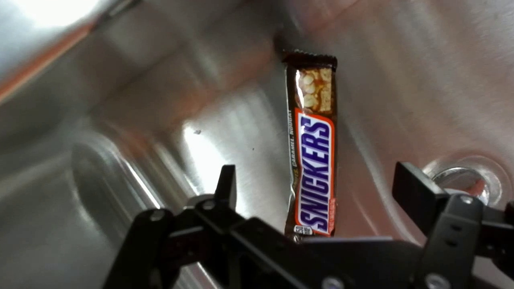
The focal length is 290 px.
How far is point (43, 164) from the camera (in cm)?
15.5
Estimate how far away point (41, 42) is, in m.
0.09
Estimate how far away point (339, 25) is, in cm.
19.0
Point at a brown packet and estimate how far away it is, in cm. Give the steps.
Position in the image: (309, 67)
Edges: (289, 145), (336, 145)
Span in pixels = 336 − 289 = 47 px
Physical span ≈ 2.9 cm
Distance = focal length × physical span / span in pixels = 290 × 2.9 / 47 = 17.9 cm
